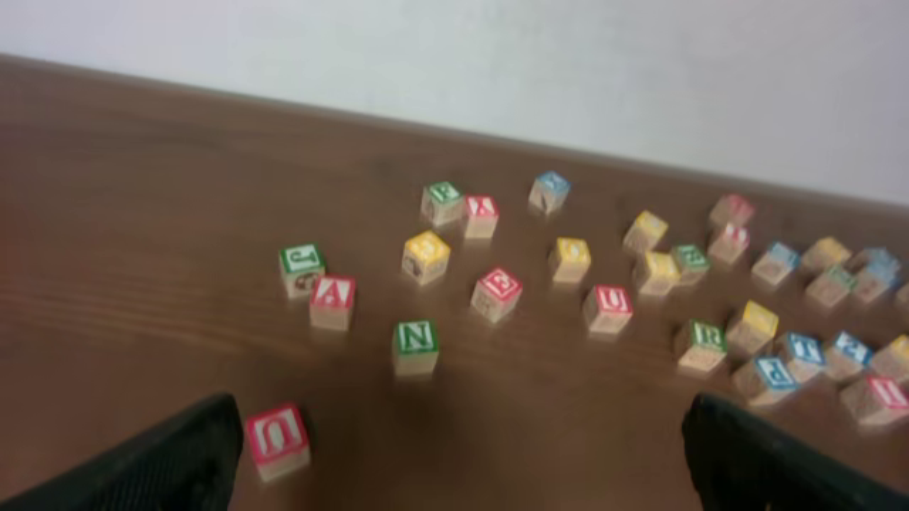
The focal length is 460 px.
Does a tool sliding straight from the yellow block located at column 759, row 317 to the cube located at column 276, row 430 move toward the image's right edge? No
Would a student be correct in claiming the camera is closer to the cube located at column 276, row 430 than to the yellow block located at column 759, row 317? Yes
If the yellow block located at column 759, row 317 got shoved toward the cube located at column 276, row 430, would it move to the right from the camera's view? No
